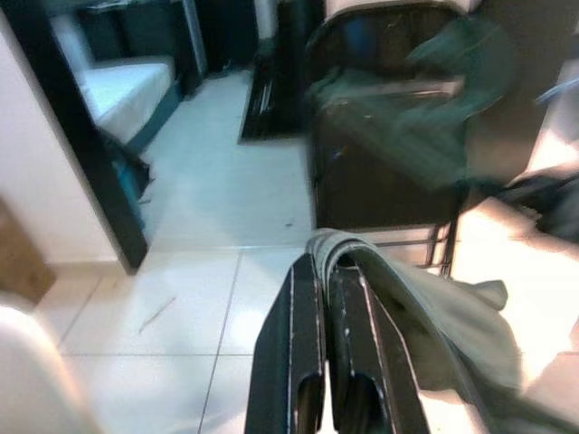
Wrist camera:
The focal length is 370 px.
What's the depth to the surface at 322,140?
95.1 cm
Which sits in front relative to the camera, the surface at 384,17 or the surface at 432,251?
the surface at 384,17
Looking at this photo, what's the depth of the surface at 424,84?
91.8 cm
